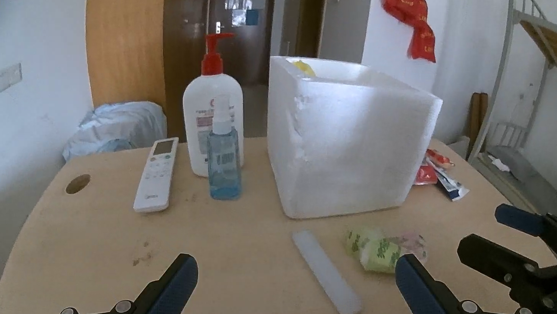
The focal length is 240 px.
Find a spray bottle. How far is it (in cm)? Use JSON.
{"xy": [225, 161], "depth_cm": 26.9}
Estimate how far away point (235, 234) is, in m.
0.253
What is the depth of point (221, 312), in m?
0.179
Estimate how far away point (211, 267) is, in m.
0.216
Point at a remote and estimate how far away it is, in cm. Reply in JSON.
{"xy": [155, 174], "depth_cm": 29.5}
